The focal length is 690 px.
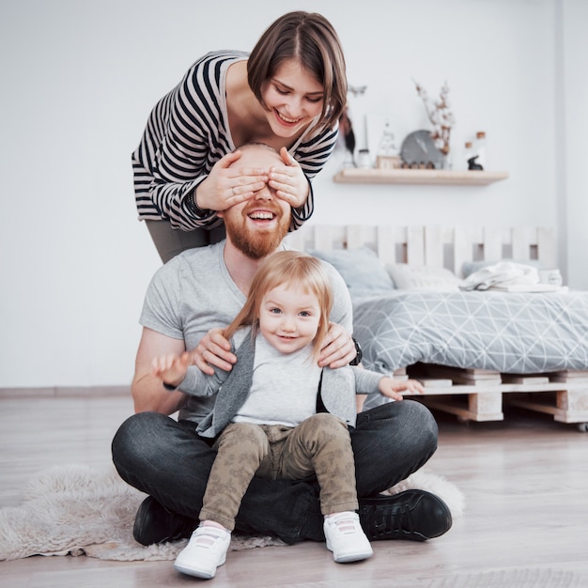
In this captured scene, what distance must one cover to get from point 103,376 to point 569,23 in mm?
3511

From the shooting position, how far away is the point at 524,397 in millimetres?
3006

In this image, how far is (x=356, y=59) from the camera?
418 centimetres

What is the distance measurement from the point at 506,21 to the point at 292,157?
3.40 meters

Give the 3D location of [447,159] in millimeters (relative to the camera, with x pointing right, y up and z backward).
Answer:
(936, 822, -4195)

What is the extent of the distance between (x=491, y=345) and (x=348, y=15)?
8.44ft

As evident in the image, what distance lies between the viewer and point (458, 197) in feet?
14.1

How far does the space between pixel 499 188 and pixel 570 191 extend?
0.43 metres

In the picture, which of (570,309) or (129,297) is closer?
(570,309)

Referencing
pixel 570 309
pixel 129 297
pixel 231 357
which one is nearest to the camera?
pixel 231 357

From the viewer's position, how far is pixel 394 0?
13.8 ft

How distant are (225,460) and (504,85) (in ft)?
12.5

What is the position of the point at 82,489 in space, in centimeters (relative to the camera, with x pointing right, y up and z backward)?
(-50, -46, -161)

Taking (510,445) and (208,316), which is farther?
(510,445)

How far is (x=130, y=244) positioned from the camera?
3945mm

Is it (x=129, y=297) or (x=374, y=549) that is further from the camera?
(x=129, y=297)

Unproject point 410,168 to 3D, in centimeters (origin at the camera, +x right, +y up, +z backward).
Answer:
(69, 74, -409)

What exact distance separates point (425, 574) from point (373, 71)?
3577 mm

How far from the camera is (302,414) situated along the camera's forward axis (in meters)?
1.31

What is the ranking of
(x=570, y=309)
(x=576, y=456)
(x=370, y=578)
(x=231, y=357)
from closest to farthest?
(x=370, y=578) < (x=231, y=357) < (x=576, y=456) < (x=570, y=309)

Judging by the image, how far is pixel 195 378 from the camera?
1287 millimetres

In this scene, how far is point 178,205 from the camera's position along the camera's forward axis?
1.46m

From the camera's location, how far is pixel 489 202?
14.2 feet
